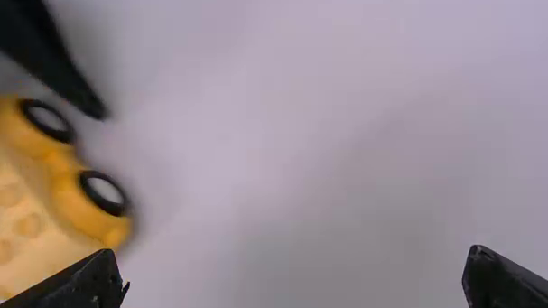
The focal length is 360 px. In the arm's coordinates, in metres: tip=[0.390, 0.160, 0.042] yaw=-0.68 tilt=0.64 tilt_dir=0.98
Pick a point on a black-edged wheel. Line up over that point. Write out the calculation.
Black-edged wheel: pixel (39, 113)
Spot straight below the gripper: (304, 238)
Error right in the image ≈ -0.124 m
Error up in the image ≈ 0.060 m
Image right, in the arm's axes = (cos(yaw), sin(yaw)) = (cos(-0.68), sin(-0.68)) = (0.778, -0.629)
Image up, in the arm's axes = (-sin(yaw), cos(yaw)) = (0.629, 0.778)
Move = error right * image right + error up * image up = -0.124 * (0.778, -0.629) + 0.060 * (0.629, 0.778) = (-0.059, 0.125) m
Goal = tip + move = (0.390, 0.160) + (-0.059, 0.125) = (0.331, 0.285) m
Distance to move = sqrt((-0.059)^2 + 0.125^2) = 0.138 m
Lined up before moving (within 0.02 m)? 0.138 >= 0.02, so no
